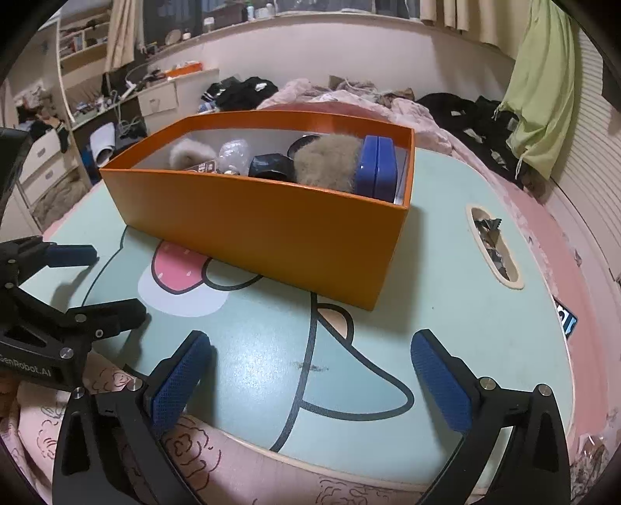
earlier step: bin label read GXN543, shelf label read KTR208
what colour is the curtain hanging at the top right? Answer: light green
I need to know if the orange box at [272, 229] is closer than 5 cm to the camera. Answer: No.
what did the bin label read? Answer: the bin label read GXN543.
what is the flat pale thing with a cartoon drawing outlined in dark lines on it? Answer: it's a small table with a rounded top.
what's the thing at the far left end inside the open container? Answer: it's a fluffy, pale pinkish-white pompom.
